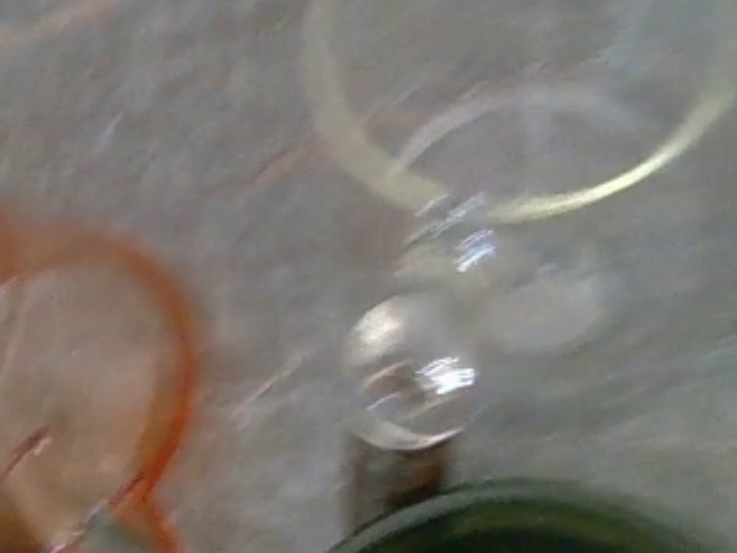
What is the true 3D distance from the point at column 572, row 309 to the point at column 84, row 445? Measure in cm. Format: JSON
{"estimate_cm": 15.3}
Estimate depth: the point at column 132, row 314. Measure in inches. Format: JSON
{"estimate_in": 11.2}
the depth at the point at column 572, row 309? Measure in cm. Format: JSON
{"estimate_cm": 26.1}
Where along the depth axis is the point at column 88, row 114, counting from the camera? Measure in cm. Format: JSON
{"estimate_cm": 31.2}
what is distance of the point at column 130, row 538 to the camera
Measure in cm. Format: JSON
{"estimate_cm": 20.0}
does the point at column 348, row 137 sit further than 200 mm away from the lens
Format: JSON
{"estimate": true}
